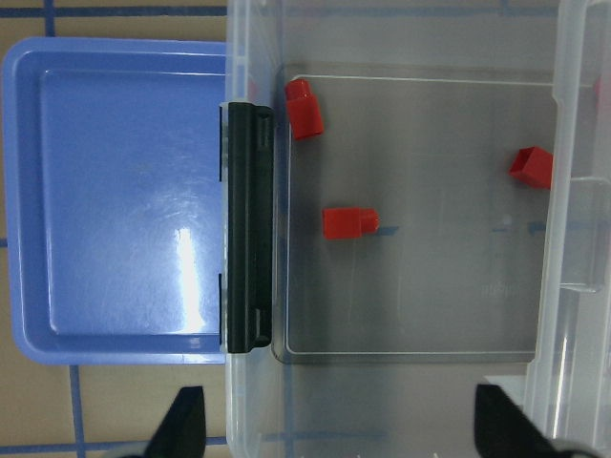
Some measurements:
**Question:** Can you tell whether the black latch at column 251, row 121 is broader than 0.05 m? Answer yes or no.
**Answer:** no

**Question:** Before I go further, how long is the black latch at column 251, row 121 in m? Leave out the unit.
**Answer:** 0.175

